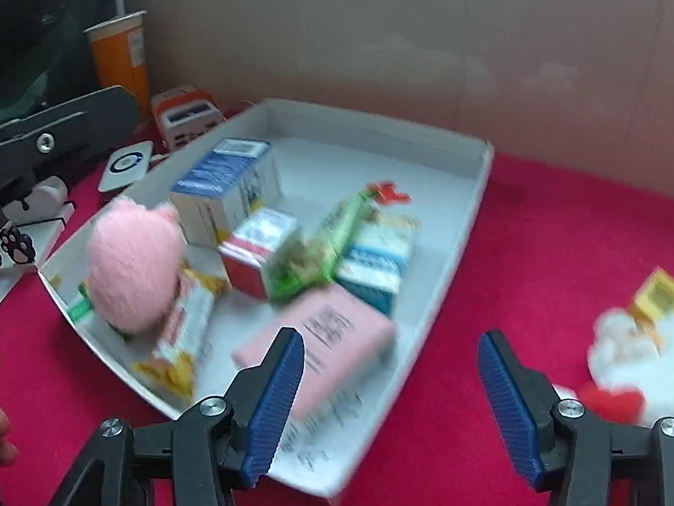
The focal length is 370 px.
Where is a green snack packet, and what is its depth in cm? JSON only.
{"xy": [313, 265], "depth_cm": 21.4}
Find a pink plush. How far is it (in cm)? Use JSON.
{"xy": [134, 249], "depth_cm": 16.2}
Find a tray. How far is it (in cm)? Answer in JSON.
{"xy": [329, 151], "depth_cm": 36.8}
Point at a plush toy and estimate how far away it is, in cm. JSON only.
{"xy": [654, 364], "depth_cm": 12.6}
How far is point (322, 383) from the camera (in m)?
0.155
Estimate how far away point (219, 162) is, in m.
0.248
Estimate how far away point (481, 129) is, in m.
0.387
